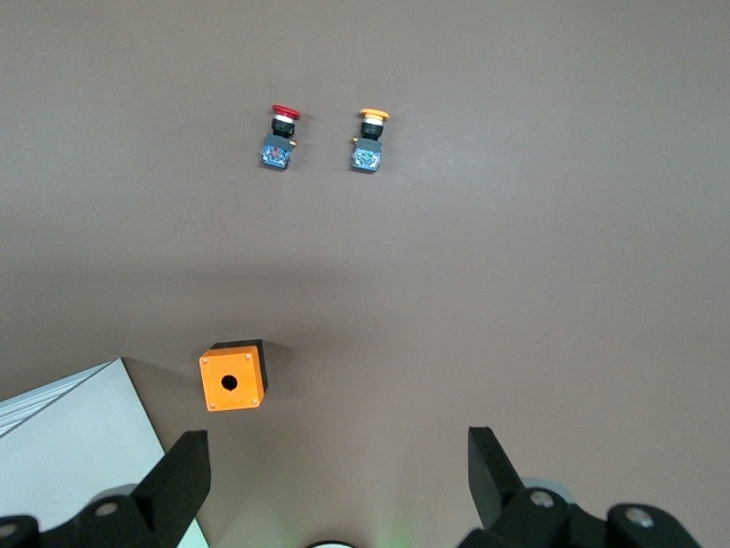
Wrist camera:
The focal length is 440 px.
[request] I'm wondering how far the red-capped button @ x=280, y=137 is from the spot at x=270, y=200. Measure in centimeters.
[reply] 8.8 centimetres
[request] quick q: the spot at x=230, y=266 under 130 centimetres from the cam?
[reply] yes
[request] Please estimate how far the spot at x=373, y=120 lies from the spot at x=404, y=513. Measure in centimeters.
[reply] 59.7 centimetres
